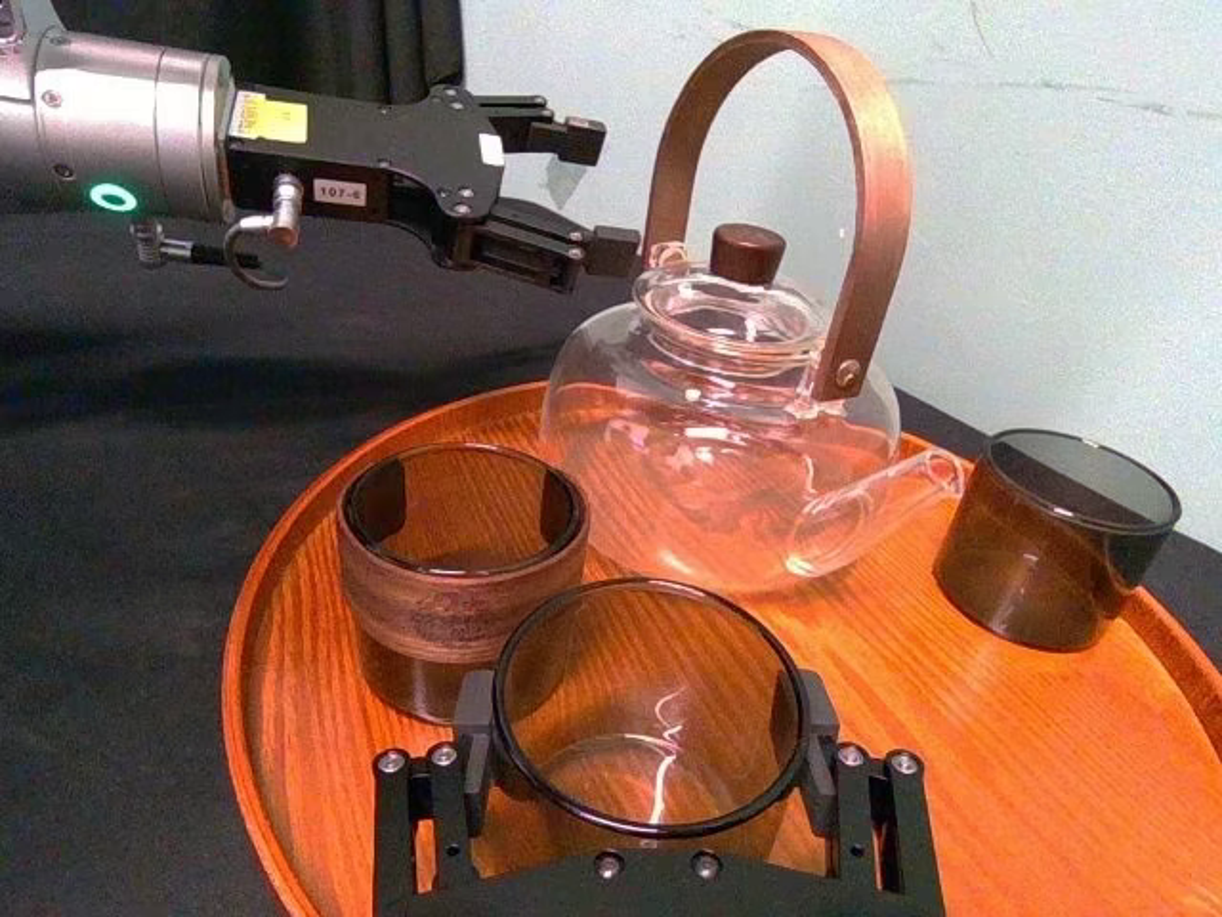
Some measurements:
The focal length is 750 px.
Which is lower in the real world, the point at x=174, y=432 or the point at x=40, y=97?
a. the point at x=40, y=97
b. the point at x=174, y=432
b
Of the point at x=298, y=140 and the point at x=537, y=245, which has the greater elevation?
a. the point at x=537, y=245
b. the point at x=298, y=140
b
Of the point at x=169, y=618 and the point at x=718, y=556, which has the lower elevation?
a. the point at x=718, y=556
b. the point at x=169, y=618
b
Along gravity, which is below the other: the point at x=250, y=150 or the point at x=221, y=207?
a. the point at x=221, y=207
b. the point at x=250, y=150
a
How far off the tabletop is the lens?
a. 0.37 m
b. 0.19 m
b
